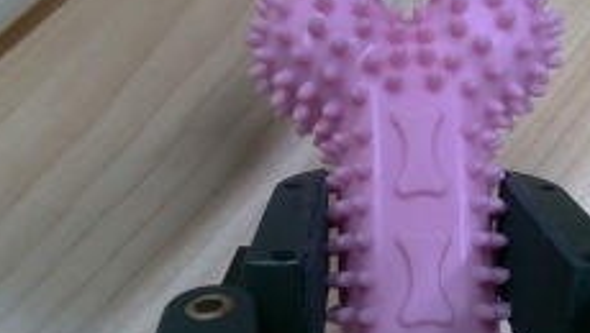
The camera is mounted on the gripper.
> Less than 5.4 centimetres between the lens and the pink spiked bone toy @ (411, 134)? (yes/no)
no
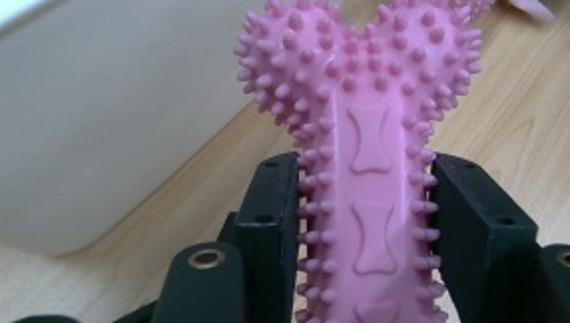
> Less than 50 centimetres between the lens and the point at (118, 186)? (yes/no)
yes
